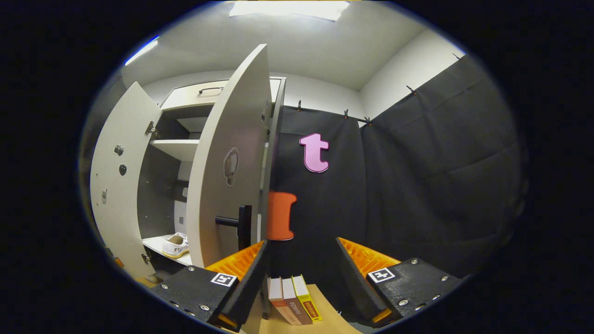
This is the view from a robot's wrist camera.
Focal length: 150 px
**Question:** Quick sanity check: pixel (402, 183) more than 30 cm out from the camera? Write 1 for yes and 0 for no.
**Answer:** 1

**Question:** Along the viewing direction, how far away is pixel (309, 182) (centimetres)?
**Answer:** ~81.6 cm

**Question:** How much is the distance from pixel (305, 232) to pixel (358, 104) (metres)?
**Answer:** ~1.753 m

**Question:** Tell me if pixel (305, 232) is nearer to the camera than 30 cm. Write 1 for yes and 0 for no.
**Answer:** 0

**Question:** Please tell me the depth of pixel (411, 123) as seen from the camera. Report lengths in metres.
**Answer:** ~0.573 m

